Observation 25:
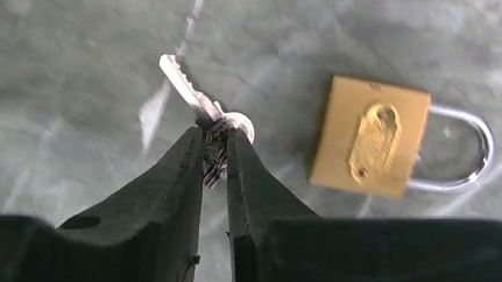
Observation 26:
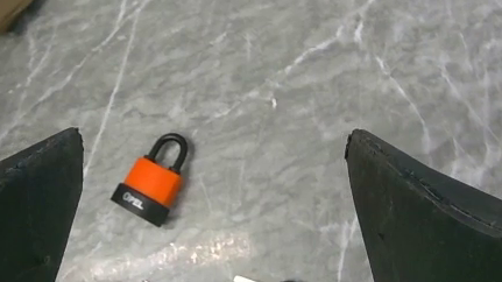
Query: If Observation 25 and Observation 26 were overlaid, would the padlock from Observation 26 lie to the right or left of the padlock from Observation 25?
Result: Left.
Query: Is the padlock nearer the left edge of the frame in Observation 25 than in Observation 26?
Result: No.
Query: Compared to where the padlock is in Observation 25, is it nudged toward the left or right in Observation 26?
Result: Left.
